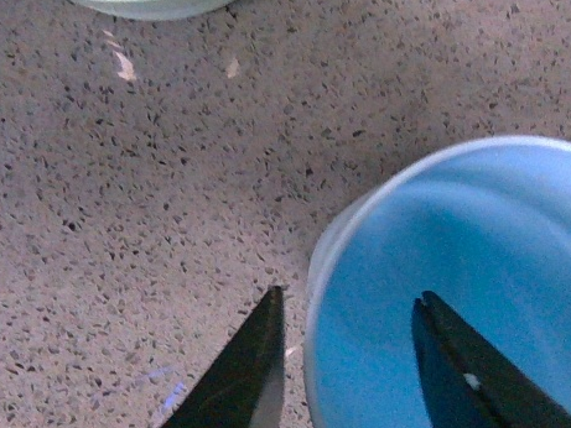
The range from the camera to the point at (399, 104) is 172 mm.
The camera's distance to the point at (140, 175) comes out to 164 mm.
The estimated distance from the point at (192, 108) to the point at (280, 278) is 64 mm.
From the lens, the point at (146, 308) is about 164 mm away.
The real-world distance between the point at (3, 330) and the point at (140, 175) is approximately 66 mm.
